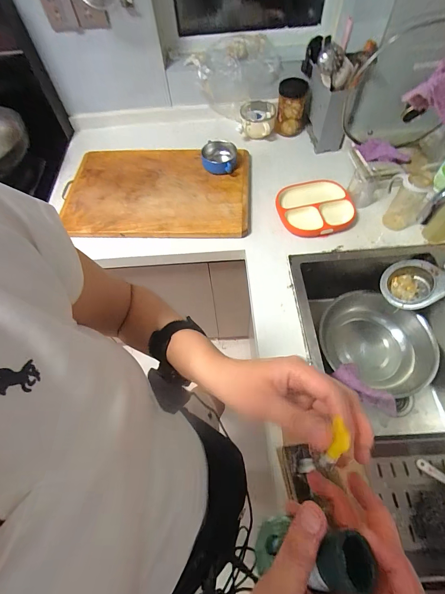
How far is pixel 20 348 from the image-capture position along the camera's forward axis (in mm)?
189

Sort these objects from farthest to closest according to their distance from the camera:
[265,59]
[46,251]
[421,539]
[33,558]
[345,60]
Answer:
[265,59], [345,60], [421,539], [46,251], [33,558]

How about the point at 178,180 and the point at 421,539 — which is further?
the point at 178,180

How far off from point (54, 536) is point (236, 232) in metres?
0.702

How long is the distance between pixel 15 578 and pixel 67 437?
0.072 m

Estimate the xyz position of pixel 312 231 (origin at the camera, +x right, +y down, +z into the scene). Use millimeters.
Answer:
(239, -174, 778)

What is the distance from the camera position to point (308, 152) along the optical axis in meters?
1.010

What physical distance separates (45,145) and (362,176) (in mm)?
1068

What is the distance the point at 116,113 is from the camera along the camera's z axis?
1105mm

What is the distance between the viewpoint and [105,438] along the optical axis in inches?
8.98

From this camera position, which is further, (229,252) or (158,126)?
(158,126)

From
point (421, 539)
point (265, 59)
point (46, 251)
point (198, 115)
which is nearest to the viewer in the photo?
point (46, 251)

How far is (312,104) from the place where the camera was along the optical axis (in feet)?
3.126

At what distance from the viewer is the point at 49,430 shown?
19.8cm

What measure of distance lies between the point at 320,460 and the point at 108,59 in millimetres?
1242

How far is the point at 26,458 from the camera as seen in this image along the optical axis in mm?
183

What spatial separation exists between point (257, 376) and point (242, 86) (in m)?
1.114

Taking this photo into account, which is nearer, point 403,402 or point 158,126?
point 403,402

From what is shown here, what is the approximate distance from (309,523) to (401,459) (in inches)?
21.29

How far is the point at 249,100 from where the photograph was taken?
1057 millimetres

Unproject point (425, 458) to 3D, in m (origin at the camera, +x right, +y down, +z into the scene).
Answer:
(0.401, 0.318, 0.577)

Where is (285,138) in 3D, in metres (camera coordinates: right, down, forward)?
(0.224, -0.559, 1.036)

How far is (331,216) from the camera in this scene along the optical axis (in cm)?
82.9
